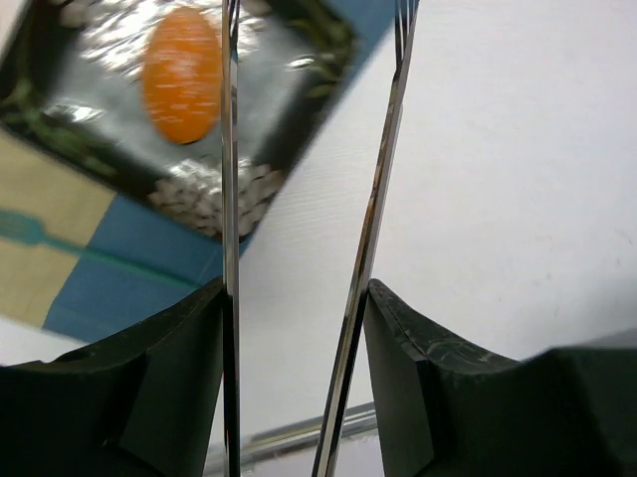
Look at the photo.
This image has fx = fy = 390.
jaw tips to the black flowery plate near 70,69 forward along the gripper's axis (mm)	166
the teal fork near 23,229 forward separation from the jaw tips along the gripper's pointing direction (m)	0.107
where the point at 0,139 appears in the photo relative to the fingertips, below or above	above
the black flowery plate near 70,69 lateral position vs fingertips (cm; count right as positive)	-15.4
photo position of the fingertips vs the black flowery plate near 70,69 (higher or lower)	lower
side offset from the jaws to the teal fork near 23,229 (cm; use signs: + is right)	-21.0
